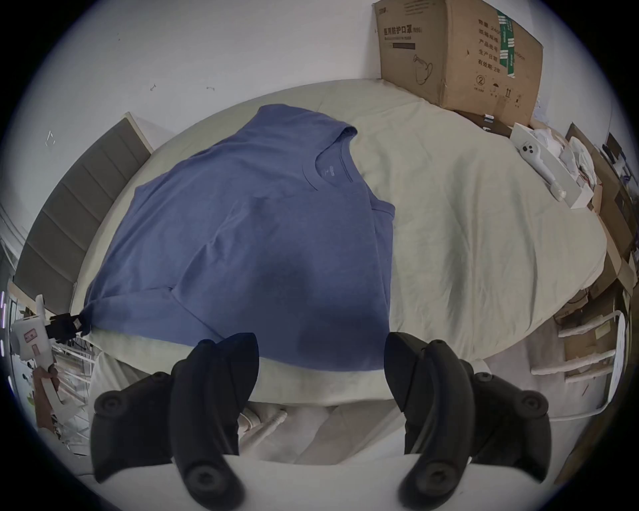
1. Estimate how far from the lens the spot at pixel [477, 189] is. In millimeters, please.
About 198mm.
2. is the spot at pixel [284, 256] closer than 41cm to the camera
Yep.
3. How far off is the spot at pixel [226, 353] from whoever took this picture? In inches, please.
About 3.0in.
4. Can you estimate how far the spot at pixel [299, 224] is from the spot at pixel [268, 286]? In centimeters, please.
About 6.8cm.
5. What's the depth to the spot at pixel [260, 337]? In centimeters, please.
About 13.9cm.
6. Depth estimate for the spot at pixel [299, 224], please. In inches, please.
About 7.3in.
